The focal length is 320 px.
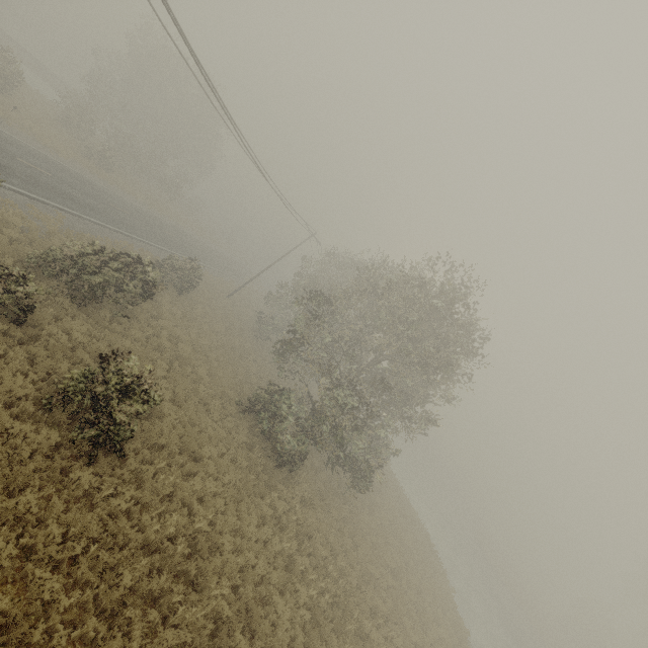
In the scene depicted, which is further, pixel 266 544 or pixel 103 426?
pixel 266 544

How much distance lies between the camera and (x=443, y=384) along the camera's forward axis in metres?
19.7

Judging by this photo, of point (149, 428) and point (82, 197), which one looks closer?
point (149, 428)

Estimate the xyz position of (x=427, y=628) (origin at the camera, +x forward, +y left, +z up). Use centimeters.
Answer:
(1845, -591, -1733)

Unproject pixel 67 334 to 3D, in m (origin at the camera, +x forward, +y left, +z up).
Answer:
(12.96, 10.27, -0.43)

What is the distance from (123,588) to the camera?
7.77 meters

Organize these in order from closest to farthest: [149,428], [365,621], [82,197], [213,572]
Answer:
[213,572] → [149,428] → [365,621] → [82,197]

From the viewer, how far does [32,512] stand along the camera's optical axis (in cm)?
766

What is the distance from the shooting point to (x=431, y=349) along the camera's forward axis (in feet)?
58.3

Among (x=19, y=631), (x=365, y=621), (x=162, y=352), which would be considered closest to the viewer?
(x=19, y=631)

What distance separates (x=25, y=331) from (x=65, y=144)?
93.7 ft

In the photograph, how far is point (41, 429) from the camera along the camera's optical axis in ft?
30.1

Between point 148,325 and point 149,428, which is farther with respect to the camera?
point 148,325

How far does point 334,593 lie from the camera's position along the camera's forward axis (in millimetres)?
13633

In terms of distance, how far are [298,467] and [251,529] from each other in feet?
19.5

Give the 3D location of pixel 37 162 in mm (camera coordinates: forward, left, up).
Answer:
(21375, 18870, 10654)

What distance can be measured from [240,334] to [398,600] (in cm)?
2188

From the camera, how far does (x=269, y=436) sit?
18859mm
